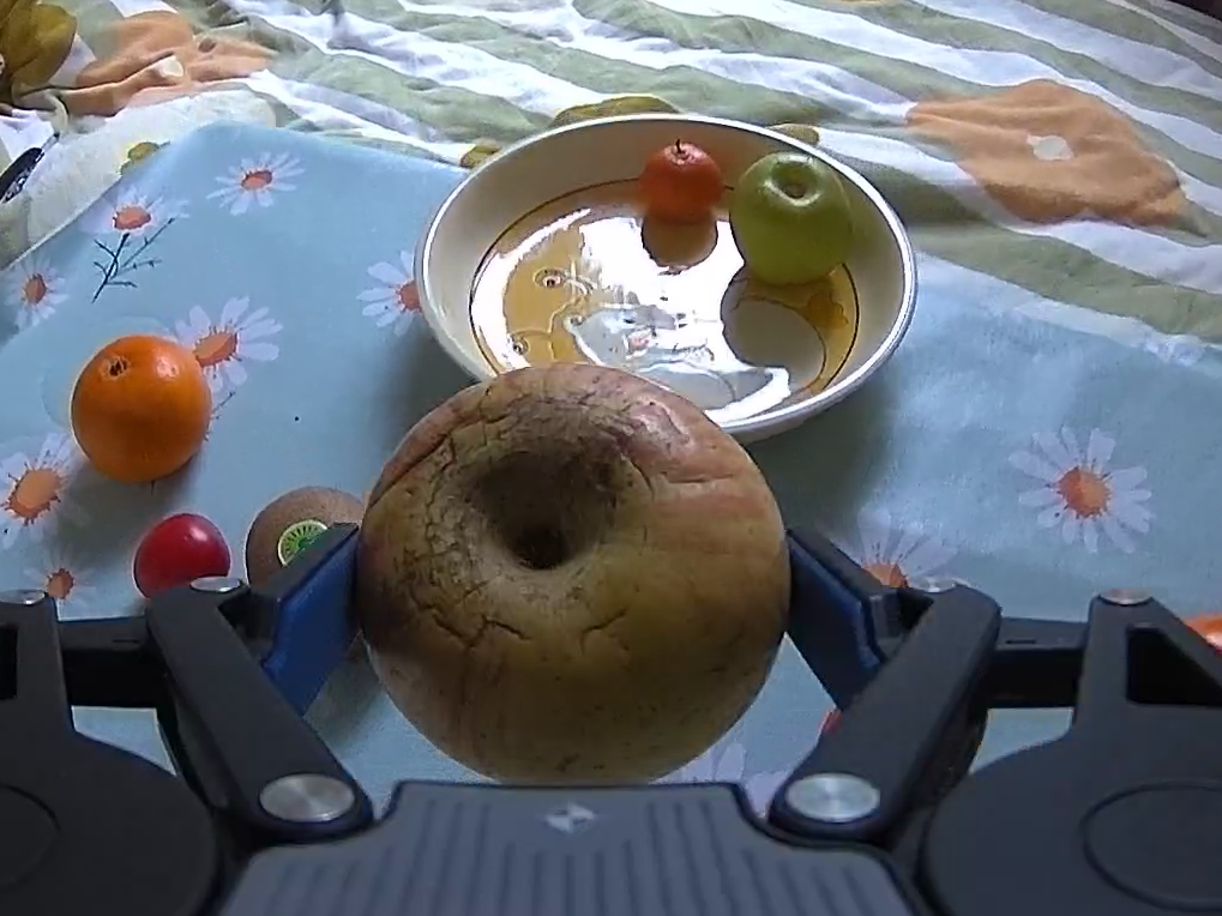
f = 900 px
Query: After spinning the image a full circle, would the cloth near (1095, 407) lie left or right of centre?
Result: Right.
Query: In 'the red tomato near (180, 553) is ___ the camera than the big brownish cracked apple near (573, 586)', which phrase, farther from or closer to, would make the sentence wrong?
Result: Closer to.
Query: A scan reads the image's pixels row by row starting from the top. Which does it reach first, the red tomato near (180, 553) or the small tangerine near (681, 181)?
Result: The small tangerine.
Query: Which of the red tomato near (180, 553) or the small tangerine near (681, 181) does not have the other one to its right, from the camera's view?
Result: The small tangerine.
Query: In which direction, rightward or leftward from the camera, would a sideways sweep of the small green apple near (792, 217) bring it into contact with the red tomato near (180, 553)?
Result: Leftward.
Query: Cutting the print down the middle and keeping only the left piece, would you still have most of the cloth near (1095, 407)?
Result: No.
